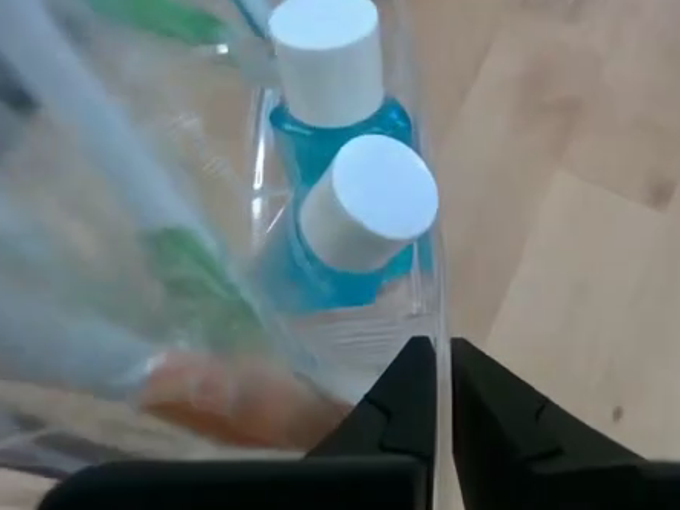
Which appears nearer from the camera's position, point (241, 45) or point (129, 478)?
point (129, 478)

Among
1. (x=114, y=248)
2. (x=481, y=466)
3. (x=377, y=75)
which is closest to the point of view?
(x=481, y=466)

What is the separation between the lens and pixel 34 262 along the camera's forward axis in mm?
205

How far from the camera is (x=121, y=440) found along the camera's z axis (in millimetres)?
186

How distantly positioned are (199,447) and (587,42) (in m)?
0.227

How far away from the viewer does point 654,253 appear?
18.4 cm

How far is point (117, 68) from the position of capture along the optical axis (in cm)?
22.2

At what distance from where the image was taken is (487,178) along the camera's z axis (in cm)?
19.6

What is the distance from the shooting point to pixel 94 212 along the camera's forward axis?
20.7 centimetres

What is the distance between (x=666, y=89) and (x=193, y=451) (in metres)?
0.238

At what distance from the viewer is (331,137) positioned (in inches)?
4.39

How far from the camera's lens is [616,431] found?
17.1 cm

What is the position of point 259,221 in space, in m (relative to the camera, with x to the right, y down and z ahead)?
(-0.031, -0.013, 0.200)

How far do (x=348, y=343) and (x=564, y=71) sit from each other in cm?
14.5

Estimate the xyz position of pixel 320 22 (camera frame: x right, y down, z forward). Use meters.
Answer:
(-0.003, -0.046, 0.100)

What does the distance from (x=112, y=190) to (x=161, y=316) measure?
0.055m

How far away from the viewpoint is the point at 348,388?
0.183 meters

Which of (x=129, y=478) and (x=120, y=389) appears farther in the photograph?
(x=120, y=389)

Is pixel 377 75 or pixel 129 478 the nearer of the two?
pixel 129 478

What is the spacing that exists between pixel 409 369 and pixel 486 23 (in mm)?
180

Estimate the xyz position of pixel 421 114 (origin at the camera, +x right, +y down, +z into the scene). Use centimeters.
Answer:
(3.4, -5.8, 20.3)

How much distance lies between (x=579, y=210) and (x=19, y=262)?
221mm

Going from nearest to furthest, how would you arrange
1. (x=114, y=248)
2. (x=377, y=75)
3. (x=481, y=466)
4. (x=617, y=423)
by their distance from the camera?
1. (x=481, y=466)
2. (x=377, y=75)
3. (x=617, y=423)
4. (x=114, y=248)
